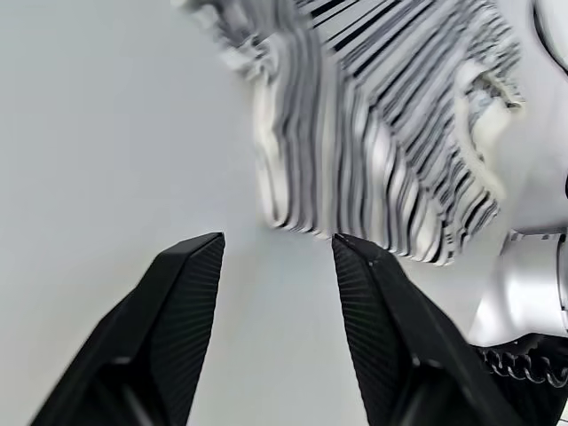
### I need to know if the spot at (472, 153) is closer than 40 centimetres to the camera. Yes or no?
Yes

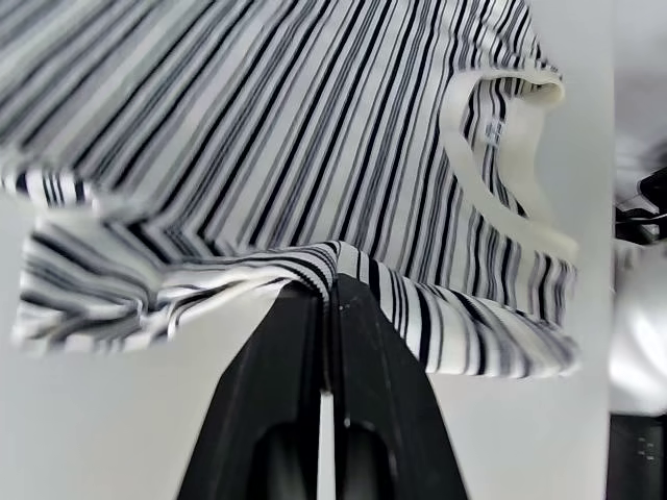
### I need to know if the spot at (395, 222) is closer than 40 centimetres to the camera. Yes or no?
Yes

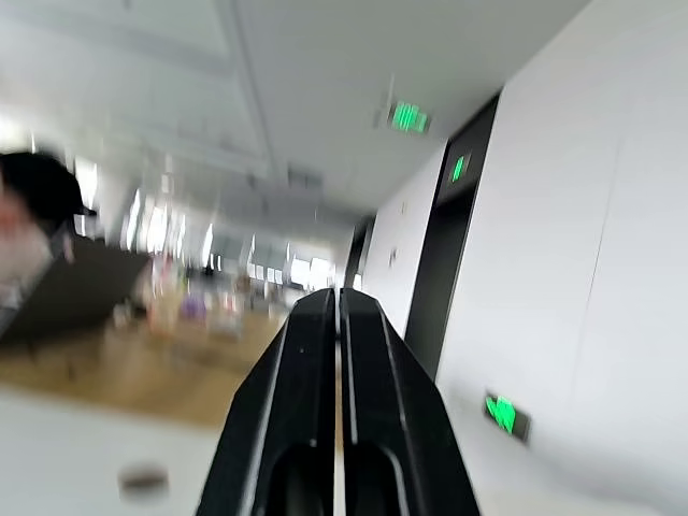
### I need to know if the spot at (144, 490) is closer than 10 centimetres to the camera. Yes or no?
No

